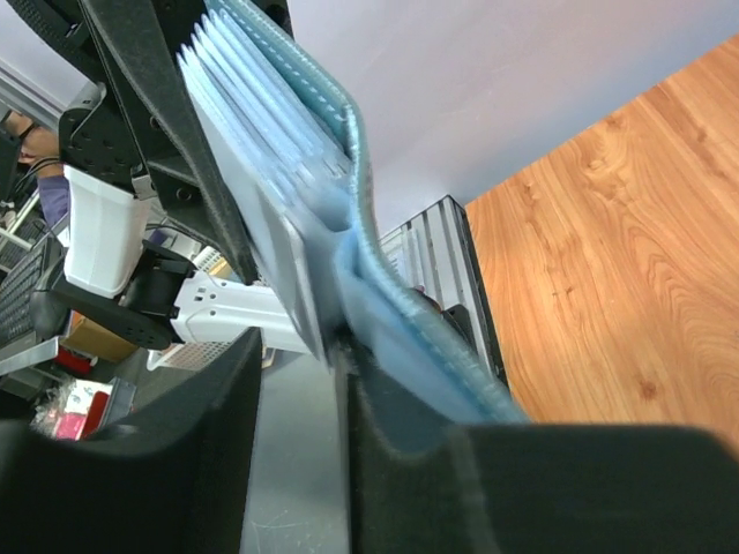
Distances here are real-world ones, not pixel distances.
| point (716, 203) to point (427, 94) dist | 333 millimeters |
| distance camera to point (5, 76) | 578 millimeters |
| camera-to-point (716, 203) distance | 476 millimeters |
